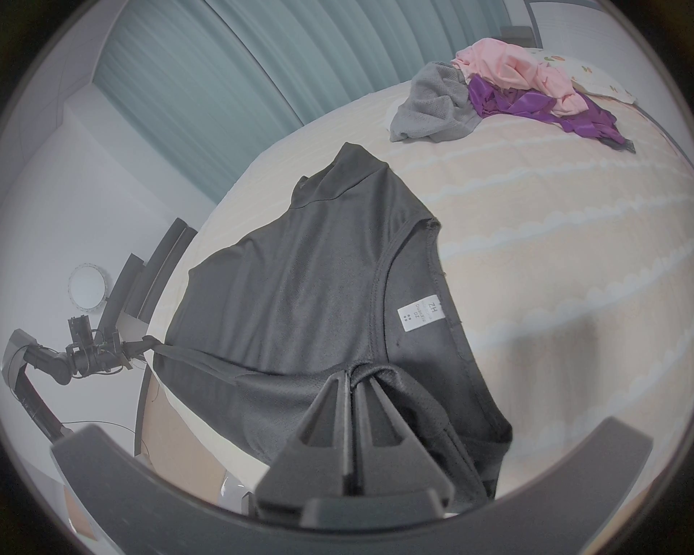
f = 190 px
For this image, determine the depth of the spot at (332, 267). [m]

The depth of the spot at (332, 267) is 0.20 m.

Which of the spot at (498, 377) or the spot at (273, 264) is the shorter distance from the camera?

Of the two, the spot at (498, 377) and the spot at (273, 264), the one nearest the camera is the spot at (498, 377).

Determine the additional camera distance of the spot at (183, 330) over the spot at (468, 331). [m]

The camera's distance to the spot at (183, 330) is greater than its distance to the spot at (468, 331) by 0.20 m.

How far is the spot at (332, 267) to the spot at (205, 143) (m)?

The spot at (332, 267) and the spot at (205, 143) sit about 2.12 m from each other.

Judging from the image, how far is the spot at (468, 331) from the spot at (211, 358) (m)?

Measured point to point, the spot at (468, 331) and the spot at (211, 358) are 0.30 m apart.

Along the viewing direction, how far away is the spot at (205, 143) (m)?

From the viewpoint of this photo, the spot at (205, 143) is 1.28 m away.

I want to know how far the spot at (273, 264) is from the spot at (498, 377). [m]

The 3D distance between the spot at (273, 264) and the spot at (498, 377) comes to 0.28 m.

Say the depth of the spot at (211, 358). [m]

The image puts the spot at (211, 358) at a depth of 0.21 m.

